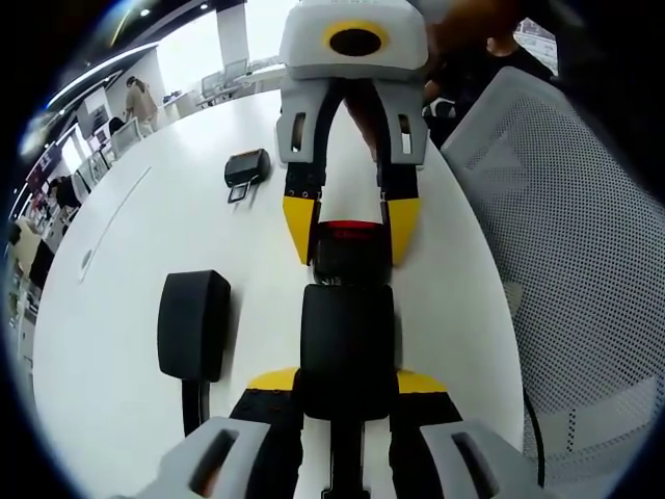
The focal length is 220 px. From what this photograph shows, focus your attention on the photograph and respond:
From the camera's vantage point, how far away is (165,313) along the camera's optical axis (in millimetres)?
111

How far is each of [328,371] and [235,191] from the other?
0.21 metres

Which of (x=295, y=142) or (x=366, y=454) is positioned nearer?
(x=366, y=454)

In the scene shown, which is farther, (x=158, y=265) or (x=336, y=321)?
(x=158, y=265)

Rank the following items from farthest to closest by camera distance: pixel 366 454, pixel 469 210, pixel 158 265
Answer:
pixel 469 210 > pixel 158 265 > pixel 366 454

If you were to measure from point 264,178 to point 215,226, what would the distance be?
79mm

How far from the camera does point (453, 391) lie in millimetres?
116

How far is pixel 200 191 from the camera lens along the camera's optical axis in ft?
0.74

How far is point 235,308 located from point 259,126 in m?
0.35

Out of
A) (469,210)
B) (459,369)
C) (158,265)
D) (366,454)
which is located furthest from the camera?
(469,210)

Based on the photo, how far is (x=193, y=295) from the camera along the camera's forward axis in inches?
4.66

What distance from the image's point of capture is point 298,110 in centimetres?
12.1

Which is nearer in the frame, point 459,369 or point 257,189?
point 459,369

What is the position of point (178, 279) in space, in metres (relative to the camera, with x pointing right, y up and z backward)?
(-0.115, -0.009, -0.123)

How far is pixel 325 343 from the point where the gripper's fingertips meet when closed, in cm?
2.5

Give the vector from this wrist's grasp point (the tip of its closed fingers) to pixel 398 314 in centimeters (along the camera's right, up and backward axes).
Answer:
(3.5, 2.5, -3.1)

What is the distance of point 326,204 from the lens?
20.2cm

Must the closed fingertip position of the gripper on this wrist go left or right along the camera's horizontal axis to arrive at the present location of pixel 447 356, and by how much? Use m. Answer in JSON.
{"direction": "right", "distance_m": 0.067}

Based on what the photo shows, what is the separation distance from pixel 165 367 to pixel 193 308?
50 mm

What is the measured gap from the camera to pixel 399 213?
0.460 feet

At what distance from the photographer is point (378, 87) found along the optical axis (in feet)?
0.35

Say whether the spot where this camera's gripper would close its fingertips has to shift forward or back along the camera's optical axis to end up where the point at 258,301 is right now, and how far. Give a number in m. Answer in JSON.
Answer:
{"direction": "forward", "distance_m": 0.035}

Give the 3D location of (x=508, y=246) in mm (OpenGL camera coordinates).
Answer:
(182, 21, -192)

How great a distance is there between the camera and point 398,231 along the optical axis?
14.5cm

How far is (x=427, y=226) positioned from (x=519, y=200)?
0.12 m

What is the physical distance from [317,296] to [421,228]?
120 millimetres

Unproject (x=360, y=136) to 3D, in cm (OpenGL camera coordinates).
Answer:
(2.5, 19.0, -28.4)
